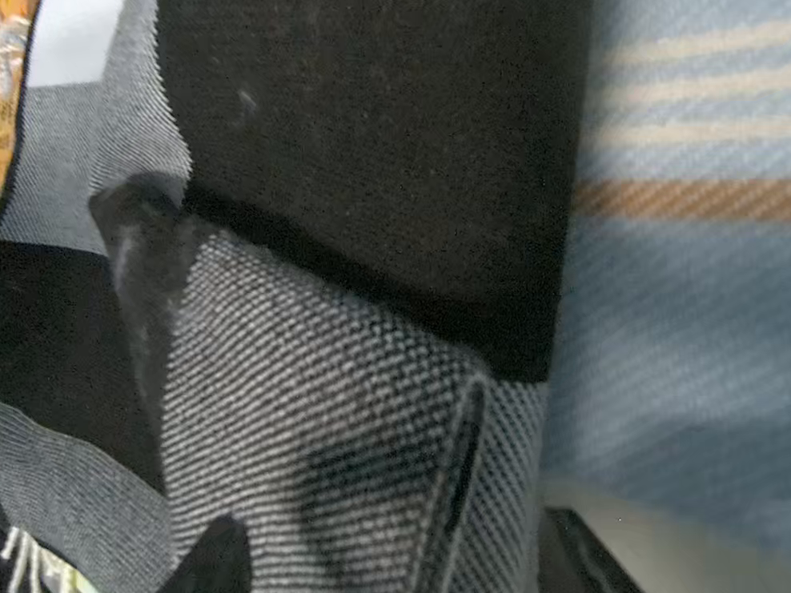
Question: how far ahead of the gripper tips is the plaid cloth at (388, 98) along its axis
Tell me briefly.
Answer: About 49 millimetres along the axis.

Question: I'm trying to aim at the plaid cloth at (388, 98) — tell me the sideways and up/down shift. Answer in a sentence.
Answer: The move is 1 millimetre to the right and 60 millimetres up.

